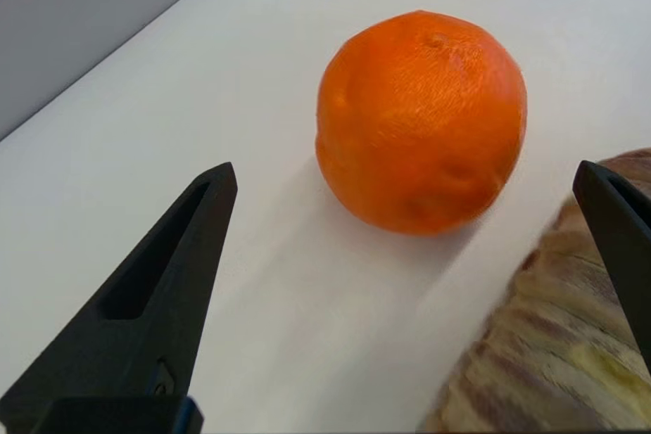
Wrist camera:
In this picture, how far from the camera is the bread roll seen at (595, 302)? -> 14.2 cm
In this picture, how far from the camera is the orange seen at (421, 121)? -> 13.2 cm
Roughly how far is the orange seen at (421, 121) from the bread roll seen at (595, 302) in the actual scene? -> 7.9 cm
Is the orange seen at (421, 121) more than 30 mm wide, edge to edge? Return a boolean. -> true
